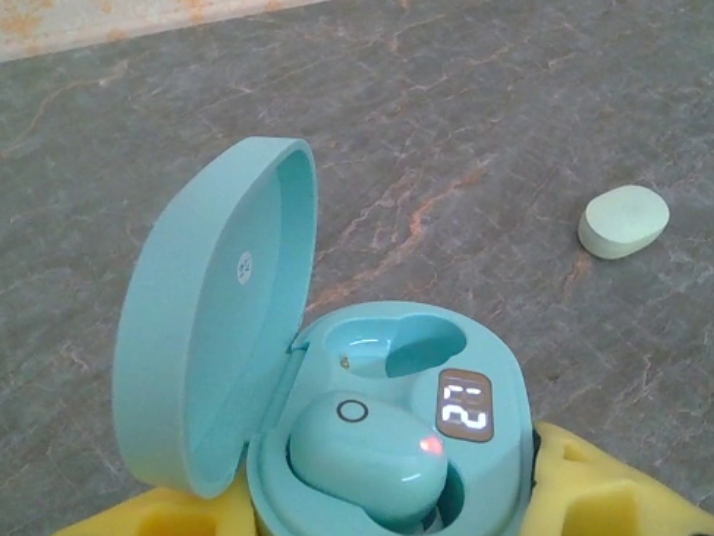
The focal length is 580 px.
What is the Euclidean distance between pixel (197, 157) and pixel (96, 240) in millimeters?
As the crow flies, pixel (197, 157) to pixel (96, 240) is 94 millimetres.
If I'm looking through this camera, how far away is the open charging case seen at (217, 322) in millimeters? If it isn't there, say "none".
The open charging case seen at (217, 322) is at a depth of 85 millimetres.
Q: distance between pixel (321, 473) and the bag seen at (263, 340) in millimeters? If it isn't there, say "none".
none
